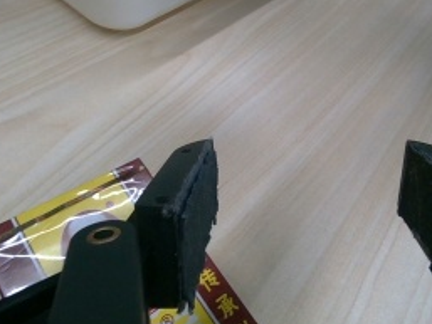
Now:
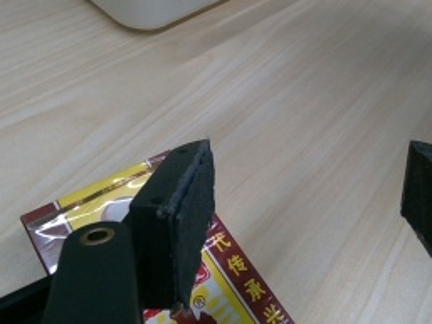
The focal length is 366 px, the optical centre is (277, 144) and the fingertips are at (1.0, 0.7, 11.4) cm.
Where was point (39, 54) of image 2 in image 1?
[6, 58]
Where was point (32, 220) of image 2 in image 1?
out of view
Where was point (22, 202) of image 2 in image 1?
out of view
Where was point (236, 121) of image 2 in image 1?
[214, 123]
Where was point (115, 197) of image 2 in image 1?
[78, 211]
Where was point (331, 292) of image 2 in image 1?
[313, 301]
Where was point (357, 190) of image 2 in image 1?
[341, 192]
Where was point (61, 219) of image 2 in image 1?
[19, 237]
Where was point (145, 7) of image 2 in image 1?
[121, 5]
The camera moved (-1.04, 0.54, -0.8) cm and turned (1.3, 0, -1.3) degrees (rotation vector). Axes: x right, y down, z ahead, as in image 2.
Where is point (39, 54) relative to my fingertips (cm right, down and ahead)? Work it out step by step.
In image 1: (6, 58)
Lens distortion: small
With the camera's turn undone = (6, 58) rotated by (-1.3, 0, 1.3) degrees = (9, 61)
Shift in x = 9 − 39 = -30 px
Pixels from centre = 9 − 277 = -268 px
Depth = (focal length × move right − pixels from centre × move ahead) / shift = (366 × (-1.04) − (-268) × (-0.8)) / (-30) = (-380.64 − 214.4) / (-30) = -595.04 / (-30) = 19.8 cm
Right of the camera = (x − centre x) × depth / focal length = (39 − 277) × 19.8 / 366 = -12.9 cm
Down from the camera = (y − centre y) × depth / focal length = (54 − 144) × 19.8 / 366 = -4.9 cm
From the fingertips = (right, down, depth) − fingertips = (-12.9, -4.9, 19.8) − (1.0, 0.7, 11.4) = (-13.9, -5.6, 8.4) cm
Would closing now pinch that exact spot? no
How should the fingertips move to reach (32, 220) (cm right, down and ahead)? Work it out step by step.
In image 1: out of view, so can't triangulate
Estimated depth ≈ 12.7 cm
Right of the camera = (x − centre x) × depth / focal length = (32 − 277) × 12.7 / 366 = -8.5 cm
Down from the camera = (y − centre y) × depth / focal length = (220 − 144) × 12.7 / 366 = 2.6 cm
From the fingertips = (right, down, depth) − fingertips = (-8.5, 2.6, 12.7) − (1.0, 0.7, 11.4) = (-9.5, 1.9, 1.3) cm
Would closing now pinch that exact spot? no
